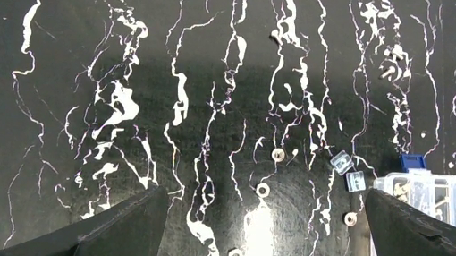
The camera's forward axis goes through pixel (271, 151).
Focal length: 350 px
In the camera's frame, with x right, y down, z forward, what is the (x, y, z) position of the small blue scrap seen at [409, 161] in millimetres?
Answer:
(147, 10, 369)
